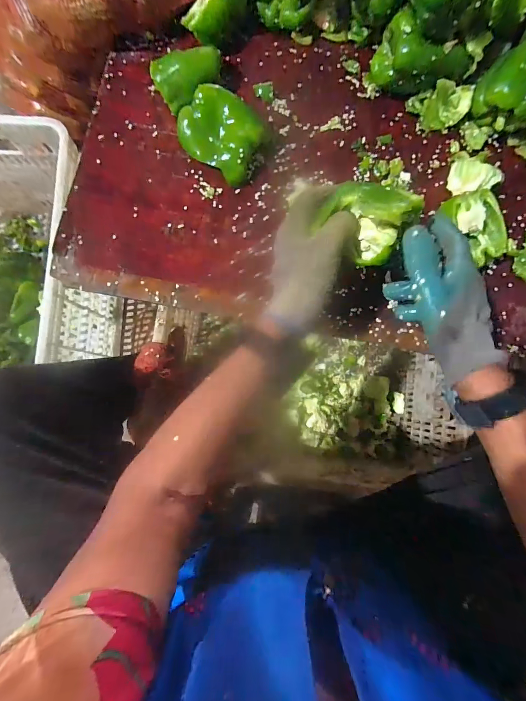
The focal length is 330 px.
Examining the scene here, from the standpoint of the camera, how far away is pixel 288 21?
0.472 m

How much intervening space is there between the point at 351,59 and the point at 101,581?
2.203 feet

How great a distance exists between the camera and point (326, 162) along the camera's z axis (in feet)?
1.527

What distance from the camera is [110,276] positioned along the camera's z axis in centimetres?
44.2

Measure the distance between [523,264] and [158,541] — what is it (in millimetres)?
534

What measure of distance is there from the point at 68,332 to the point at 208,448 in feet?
1.409

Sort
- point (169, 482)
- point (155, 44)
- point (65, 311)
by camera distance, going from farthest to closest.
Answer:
point (65, 311)
point (155, 44)
point (169, 482)

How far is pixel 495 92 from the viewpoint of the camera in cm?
40.9

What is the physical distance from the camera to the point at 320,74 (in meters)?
0.482

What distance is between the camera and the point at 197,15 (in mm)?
452

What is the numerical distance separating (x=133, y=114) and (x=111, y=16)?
0.377ft

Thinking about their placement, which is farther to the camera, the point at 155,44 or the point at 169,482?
the point at 155,44

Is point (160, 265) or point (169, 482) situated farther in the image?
point (160, 265)

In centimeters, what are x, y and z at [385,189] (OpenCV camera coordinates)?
(11.6, -15.2, 31.3)

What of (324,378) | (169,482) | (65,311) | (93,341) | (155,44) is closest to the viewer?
(169,482)

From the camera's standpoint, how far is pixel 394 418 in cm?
73.8

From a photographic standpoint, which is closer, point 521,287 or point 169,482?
point 169,482

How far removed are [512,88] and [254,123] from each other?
31.8 cm

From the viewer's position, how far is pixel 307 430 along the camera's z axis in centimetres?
66.2

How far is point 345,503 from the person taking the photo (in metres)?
0.451

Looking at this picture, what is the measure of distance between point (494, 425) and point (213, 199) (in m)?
0.420

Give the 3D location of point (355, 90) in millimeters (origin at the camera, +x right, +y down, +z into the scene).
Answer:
(135, -379, 480)

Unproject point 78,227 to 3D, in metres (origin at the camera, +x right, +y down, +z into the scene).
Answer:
(-0.251, -0.167, 0.448)
